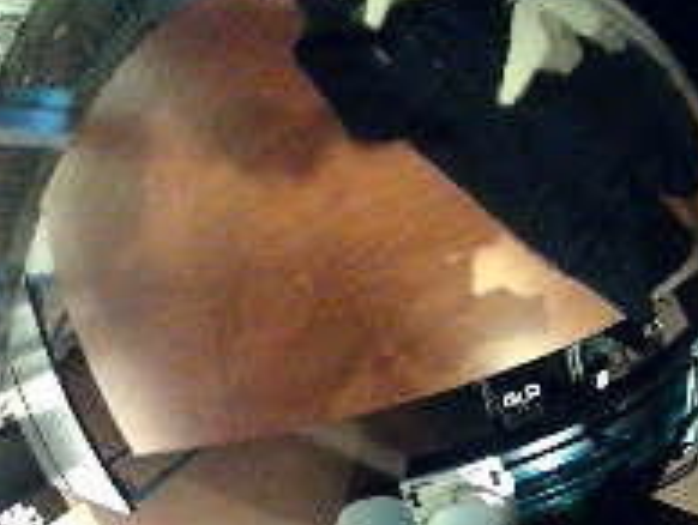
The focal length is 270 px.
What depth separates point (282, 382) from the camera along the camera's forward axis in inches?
9.72

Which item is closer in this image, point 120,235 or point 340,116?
point 340,116

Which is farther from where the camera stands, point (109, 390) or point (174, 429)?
point (109, 390)

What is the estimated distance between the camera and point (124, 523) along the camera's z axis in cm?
153.1

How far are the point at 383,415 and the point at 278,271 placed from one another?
93.6 cm

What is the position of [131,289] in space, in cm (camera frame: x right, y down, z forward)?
(-29.3, 1.9, 29.6)

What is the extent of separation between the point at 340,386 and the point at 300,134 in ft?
0.780

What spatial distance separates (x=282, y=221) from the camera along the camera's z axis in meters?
0.249

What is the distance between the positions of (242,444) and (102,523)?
15.364 ft

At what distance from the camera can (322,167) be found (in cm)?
24.2

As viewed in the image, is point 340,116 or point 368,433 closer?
point 340,116

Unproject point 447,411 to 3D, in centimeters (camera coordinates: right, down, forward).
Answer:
(39.7, 53.0, 89.7)

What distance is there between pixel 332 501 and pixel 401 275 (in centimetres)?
139.6

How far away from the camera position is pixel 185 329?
0.274m

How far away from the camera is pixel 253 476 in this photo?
1093 mm

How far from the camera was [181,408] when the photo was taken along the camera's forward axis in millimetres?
278

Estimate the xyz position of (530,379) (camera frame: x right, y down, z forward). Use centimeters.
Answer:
(24.2, 13.0, 29.8)

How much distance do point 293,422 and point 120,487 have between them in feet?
2.347

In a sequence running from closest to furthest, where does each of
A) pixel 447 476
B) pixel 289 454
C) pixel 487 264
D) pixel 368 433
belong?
pixel 487 264
pixel 447 476
pixel 368 433
pixel 289 454

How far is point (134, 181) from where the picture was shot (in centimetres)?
29.3

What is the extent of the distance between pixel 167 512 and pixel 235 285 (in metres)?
2.731

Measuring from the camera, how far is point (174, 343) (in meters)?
0.278

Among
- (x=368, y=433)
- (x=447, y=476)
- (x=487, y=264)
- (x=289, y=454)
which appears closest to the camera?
(x=487, y=264)
